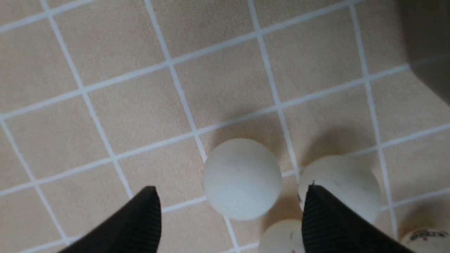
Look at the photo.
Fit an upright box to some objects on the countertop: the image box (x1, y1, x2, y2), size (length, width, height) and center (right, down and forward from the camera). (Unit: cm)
1. white round ball: [203, 138, 282, 220], [3.6, 3.4, 3.3], [0.8, 2.3, 16.0] cm

